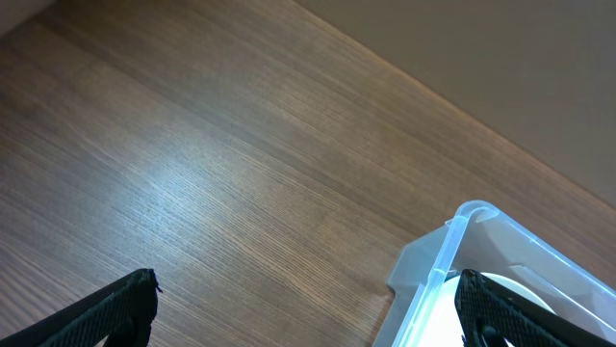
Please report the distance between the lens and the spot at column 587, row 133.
43.1 cm
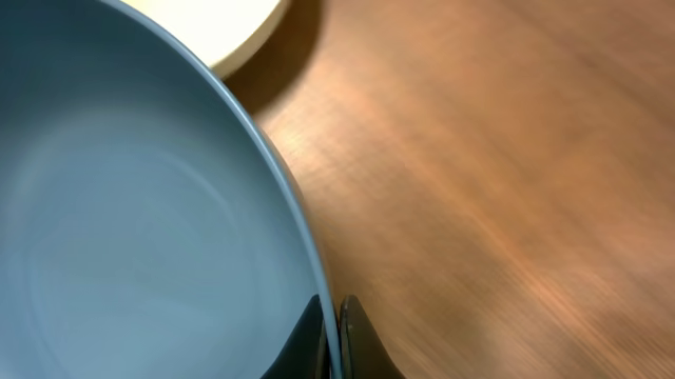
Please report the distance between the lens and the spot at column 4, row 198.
12.9 cm
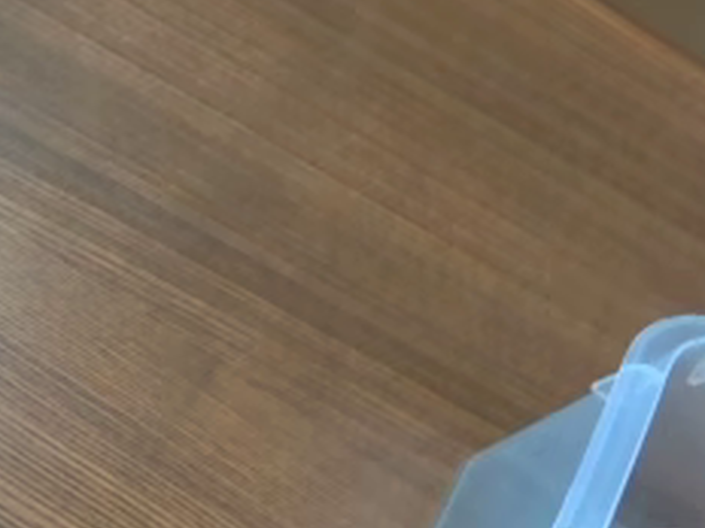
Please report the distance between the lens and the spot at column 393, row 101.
46.7 cm
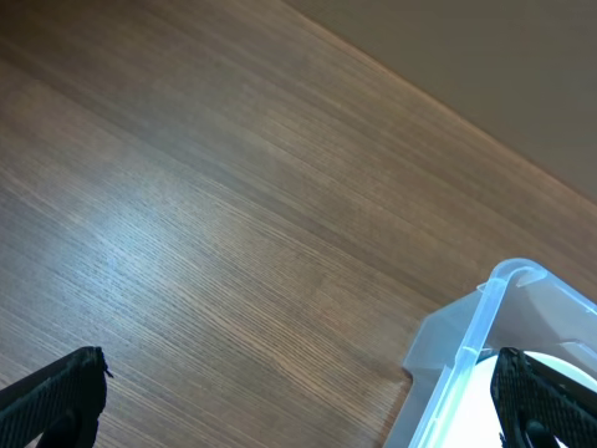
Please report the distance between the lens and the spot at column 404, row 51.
47.5 cm
